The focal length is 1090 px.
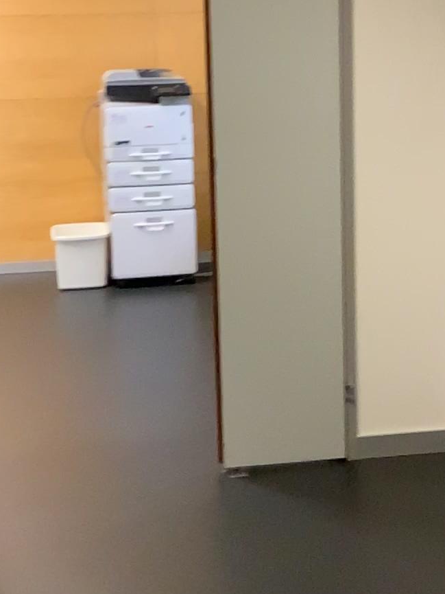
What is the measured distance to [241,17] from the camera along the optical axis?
11.1 feet

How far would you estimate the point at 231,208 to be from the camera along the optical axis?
352 cm

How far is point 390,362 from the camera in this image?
3.76m

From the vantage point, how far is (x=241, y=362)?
11.9 ft

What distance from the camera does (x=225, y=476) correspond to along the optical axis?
3.68 metres

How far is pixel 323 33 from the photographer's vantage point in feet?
11.2

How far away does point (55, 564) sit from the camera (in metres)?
3.12

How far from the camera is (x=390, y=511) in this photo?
337 centimetres

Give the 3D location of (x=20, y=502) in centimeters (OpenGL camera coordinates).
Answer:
(-63, -64, -351)

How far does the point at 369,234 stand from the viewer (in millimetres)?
3624
